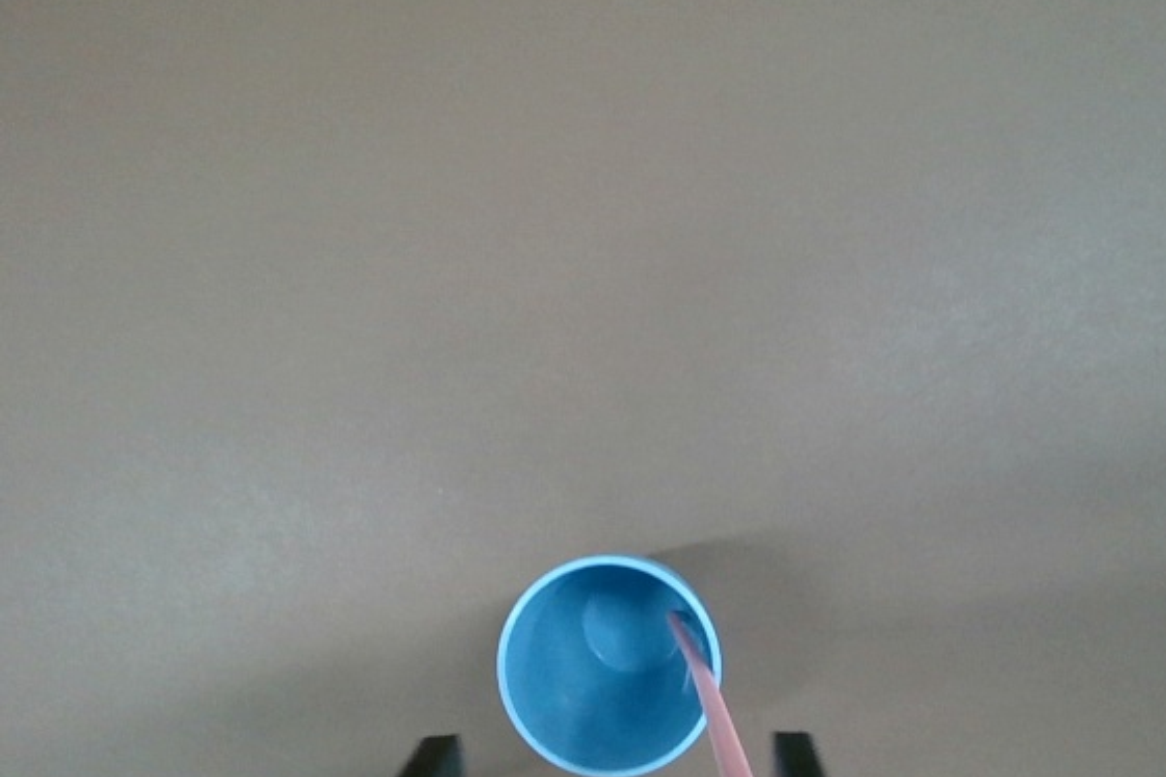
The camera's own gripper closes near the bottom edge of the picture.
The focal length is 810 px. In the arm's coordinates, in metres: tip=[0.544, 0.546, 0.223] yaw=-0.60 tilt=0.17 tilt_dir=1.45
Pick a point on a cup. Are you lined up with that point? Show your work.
Cup: at (597, 694)
Where the gripper would land: (674, 632)
Gap right in the image ≈ -0.034 m
Gap up in the image ≈ -0.028 m
Image right, in the arm's axes = (cos(yaw), sin(yaw)) = (cos(-0.60), sin(-0.60)) = (0.825, -0.565)
Image up, in the arm's axes = (-sin(yaw), cos(yaw)) = (0.565, 0.825)
Move = gap right × image right + gap up × image up = -0.034 × (0.825, -0.565) + (-0.028) × (0.565, 0.825) = (-0.044, -0.004) m
Goal = tip + move = (0.544, 0.546) + (-0.044, -0.004) = (0.500, 0.542) m
Distance to move = √((-0.044)² + (-0.004)²) = 0.044 m
Lined up (within 0.02 m)? 0.044 ≥ 0.02, so no
